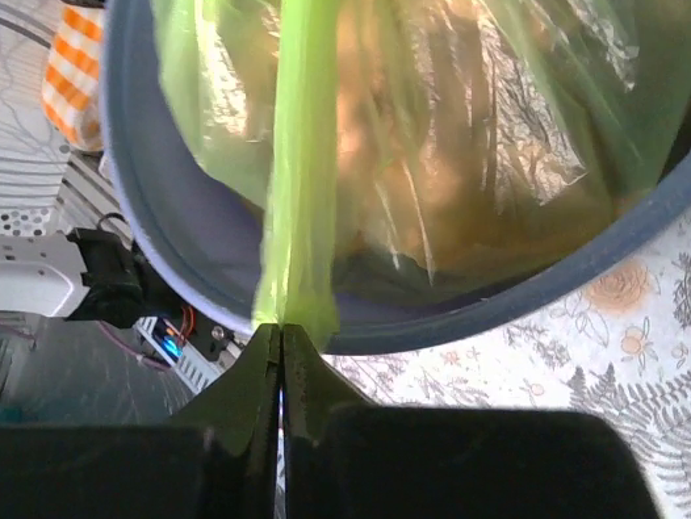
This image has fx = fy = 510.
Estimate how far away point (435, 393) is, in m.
0.407
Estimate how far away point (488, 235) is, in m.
0.196
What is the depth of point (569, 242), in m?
0.184
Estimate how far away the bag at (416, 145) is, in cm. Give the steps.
True size ~ 17.3 cm
Opposite edges: (188, 145), (670, 145)
Size in the image = 670 - 188 = 482 px
Depth = focal length * true size / size in the image = 510 * 17.3 / 482 = 18.3 cm
